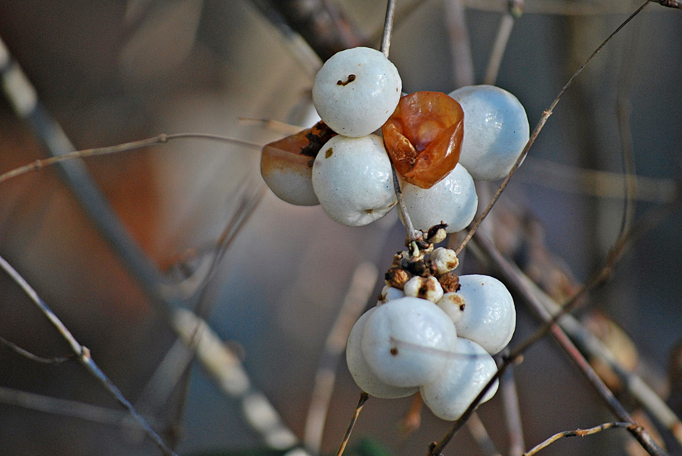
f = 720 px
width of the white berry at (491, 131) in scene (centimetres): 0.8
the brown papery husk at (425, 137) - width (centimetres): 1.0
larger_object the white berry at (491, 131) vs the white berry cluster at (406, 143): white berry cluster
